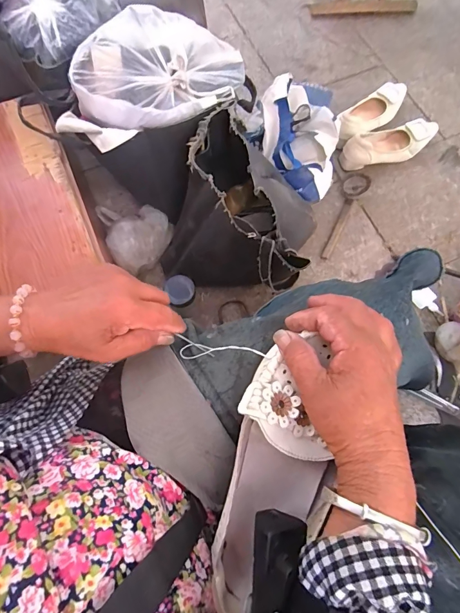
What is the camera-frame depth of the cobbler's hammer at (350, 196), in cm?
82.9
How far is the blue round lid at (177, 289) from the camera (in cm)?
69.9
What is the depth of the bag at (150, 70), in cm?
63.1
